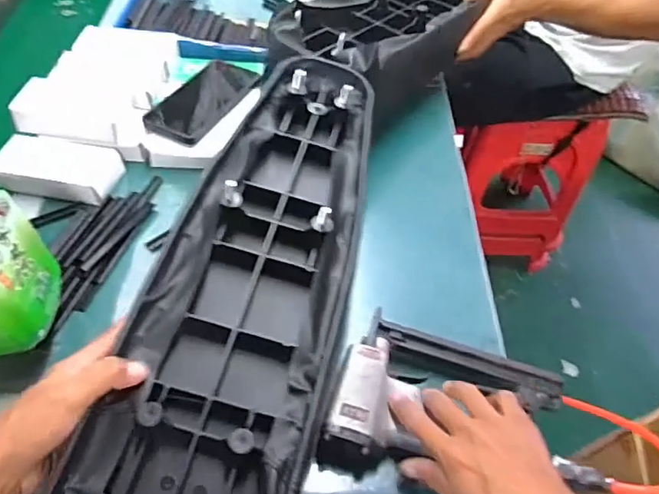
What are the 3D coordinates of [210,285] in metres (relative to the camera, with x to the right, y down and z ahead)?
(-0.099, 0.032, 0.432)

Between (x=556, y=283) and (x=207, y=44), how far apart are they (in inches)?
48.71

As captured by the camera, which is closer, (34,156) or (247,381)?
(247,381)

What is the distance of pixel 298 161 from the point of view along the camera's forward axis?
1.645 feet

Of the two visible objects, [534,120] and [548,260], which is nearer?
[534,120]

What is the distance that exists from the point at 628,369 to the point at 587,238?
41.3cm

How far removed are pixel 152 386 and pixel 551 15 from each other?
0.783 m

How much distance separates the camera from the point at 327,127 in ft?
1.740

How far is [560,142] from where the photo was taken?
50.16 inches

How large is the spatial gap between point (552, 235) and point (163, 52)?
1.147 metres

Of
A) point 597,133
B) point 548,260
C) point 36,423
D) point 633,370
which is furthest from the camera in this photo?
point 548,260

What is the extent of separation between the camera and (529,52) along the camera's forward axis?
1.075m

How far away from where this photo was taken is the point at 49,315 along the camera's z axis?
0.447 meters

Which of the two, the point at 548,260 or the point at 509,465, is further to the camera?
the point at 548,260

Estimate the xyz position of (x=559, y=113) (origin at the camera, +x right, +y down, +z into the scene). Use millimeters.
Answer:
(504, -293, 1182)

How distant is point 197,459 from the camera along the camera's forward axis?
0.376 meters

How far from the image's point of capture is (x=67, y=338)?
48.8cm

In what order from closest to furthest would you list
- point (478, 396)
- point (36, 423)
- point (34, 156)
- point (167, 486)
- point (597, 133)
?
point (36, 423), point (167, 486), point (478, 396), point (34, 156), point (597, 133)

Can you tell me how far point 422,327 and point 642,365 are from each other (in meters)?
1.143

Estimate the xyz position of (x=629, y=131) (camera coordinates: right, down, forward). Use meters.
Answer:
(1.068, -0.410, 1.928)

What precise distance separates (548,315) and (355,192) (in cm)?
128.0

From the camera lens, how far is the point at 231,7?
1.458 meters

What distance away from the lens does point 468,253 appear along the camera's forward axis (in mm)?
597
